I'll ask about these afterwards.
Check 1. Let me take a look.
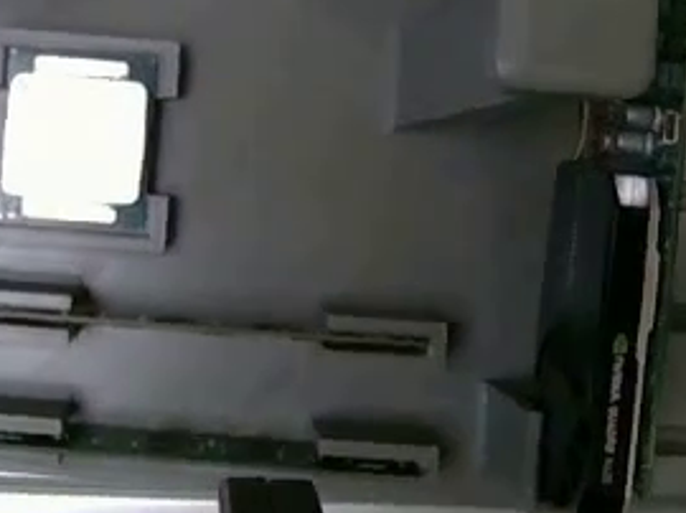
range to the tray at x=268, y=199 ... 315 mm.
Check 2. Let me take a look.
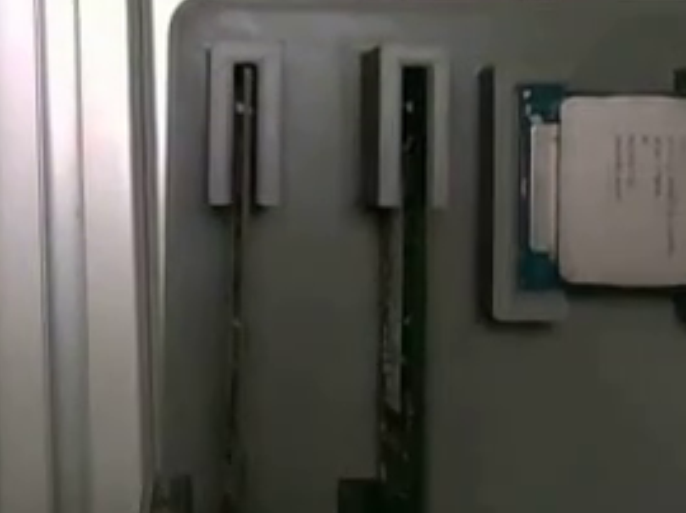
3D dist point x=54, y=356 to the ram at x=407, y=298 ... 86 mm.
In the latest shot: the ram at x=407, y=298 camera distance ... 221 mm.
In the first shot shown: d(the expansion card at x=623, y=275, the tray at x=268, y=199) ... 110 mm.
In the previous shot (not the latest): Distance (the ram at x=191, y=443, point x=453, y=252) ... 100 mm.
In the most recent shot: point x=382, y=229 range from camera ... 239 mm.
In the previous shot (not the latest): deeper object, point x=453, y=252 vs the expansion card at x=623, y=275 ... Point x=453, y=252.
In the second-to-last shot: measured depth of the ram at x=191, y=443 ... 308 mm.
